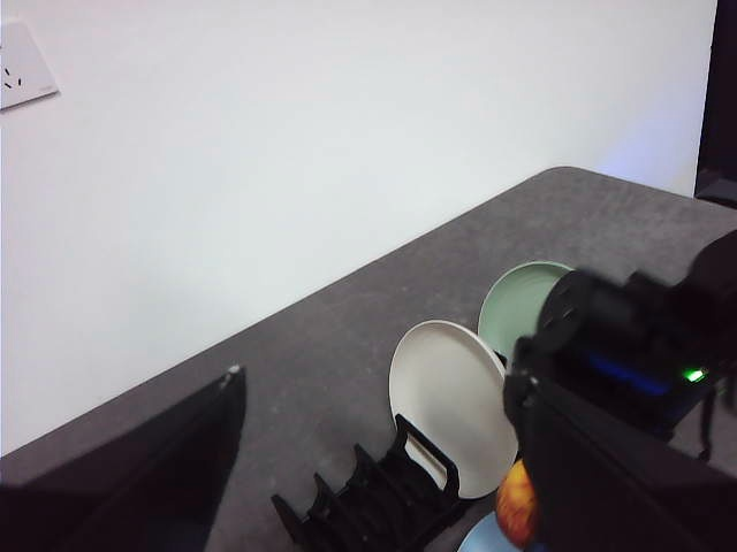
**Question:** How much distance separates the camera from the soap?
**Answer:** I can't find the soap in this picture.

**Question:** Estimate, in the real 3D scene, the distance from the point at <99, 296> to the rack near <369, 496>.
**Answer:** They're about 49.4 centimetres apart.

**Question:** Work out how far the point at <652, 409> is from the camera's viewpoint.
**Answer:** The point at <652, 409> sits about 29.8 centimetres away.

